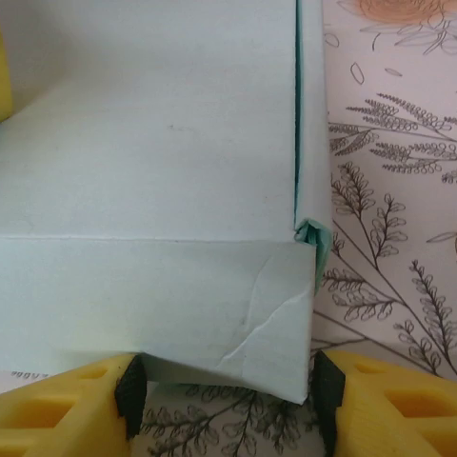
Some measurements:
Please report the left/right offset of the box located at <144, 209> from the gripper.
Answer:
1.8 centimeters left
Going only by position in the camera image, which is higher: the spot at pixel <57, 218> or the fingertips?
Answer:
the spot at pixel <57, 218>
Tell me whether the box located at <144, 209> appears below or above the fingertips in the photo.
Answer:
above
